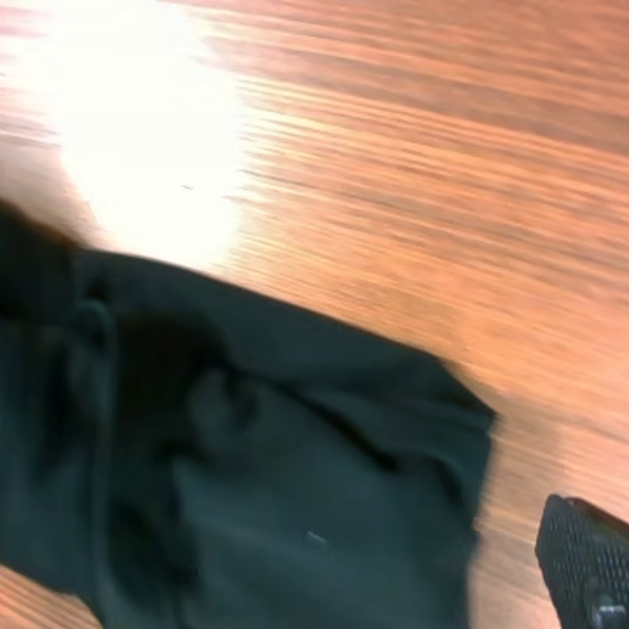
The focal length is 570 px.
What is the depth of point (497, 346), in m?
0.222
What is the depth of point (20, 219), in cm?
28.1
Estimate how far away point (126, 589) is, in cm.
21.5
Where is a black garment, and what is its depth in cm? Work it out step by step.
Position in the image: (221, 451)
Endpoints: (77, 593), (193, 273)
Size in the image = √((193 − 77)² + (593 − 273)²) = 340 px
True size ≈ 13.8 cm
Distance from the camera = focal length × true size ÷ size in the image = 570 × 13.8 ÷ 340 = 23.1 cm
